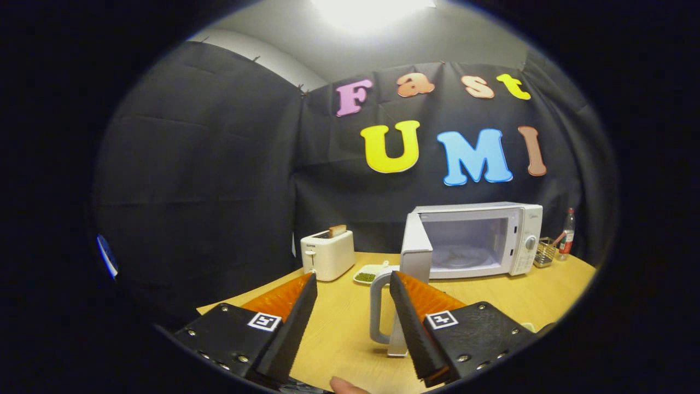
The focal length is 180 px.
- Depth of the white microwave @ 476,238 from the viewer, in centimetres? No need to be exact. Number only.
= 56
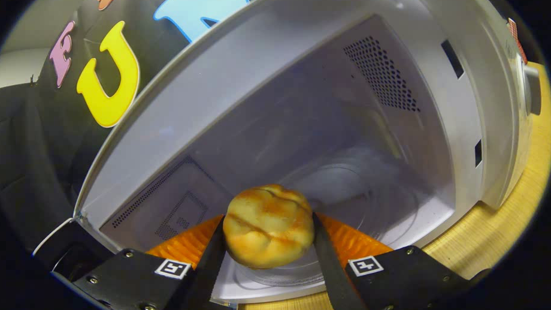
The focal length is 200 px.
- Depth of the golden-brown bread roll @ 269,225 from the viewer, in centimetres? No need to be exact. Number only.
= 11
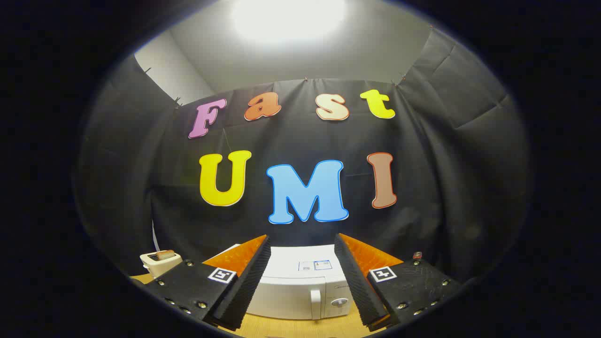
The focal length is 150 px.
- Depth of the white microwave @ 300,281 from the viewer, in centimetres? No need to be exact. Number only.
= 26
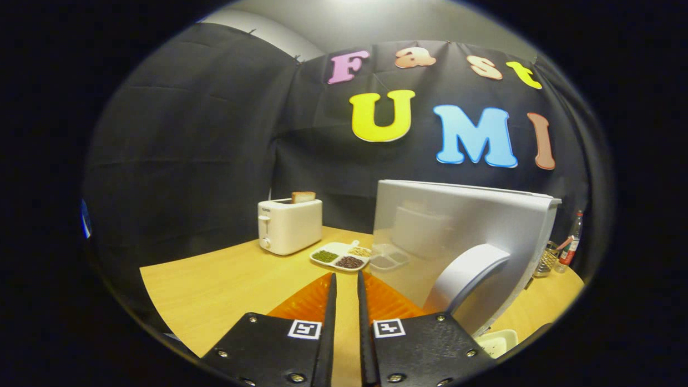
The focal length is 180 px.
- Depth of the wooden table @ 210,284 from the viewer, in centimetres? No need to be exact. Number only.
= 27
